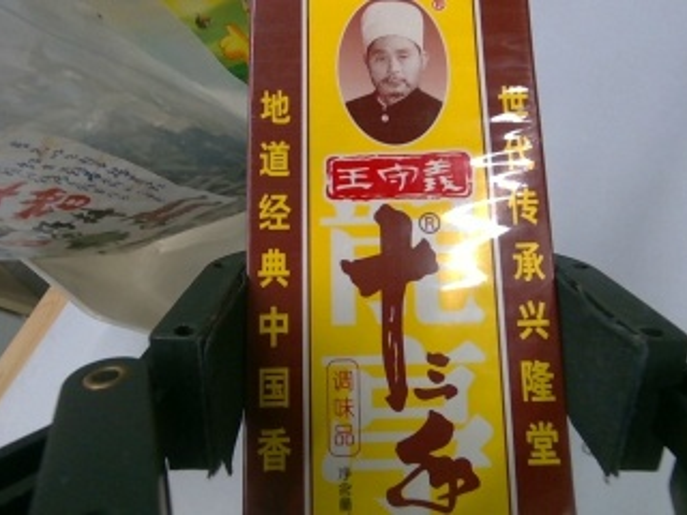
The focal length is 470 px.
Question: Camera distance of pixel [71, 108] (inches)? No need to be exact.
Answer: 5 in

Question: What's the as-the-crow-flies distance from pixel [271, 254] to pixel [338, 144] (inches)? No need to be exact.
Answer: 1 in

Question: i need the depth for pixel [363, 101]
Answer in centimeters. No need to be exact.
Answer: 8 cm

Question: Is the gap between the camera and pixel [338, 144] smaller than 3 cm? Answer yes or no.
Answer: no

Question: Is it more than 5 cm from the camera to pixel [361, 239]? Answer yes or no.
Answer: yes

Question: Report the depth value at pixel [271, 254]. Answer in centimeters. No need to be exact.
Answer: 8 cm

